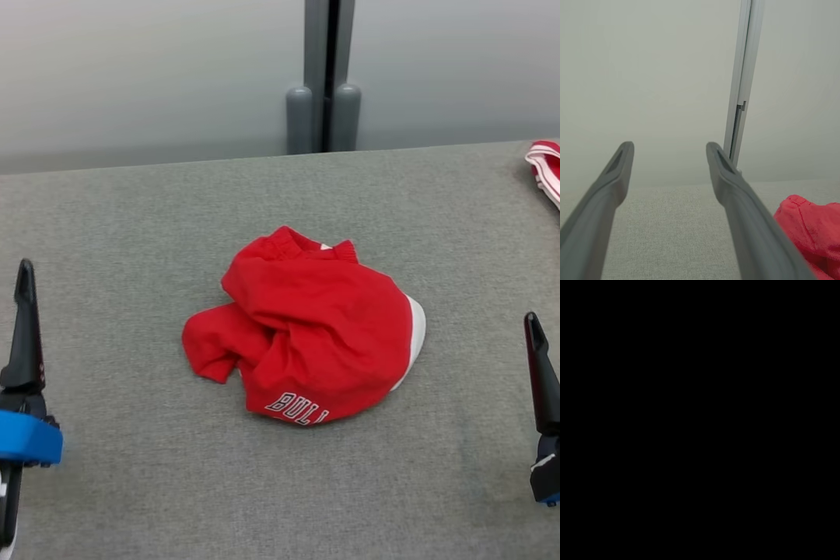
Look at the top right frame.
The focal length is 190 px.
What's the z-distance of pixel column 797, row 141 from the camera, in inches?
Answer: 30.7 in
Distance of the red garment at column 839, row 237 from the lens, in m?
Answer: 0.206 m
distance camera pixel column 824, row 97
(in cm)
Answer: 72.7 cm
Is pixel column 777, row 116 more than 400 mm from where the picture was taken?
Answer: yes
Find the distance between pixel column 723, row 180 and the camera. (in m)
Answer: 0.080 m
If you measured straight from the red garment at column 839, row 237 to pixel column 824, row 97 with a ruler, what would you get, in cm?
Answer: 65.1 cm
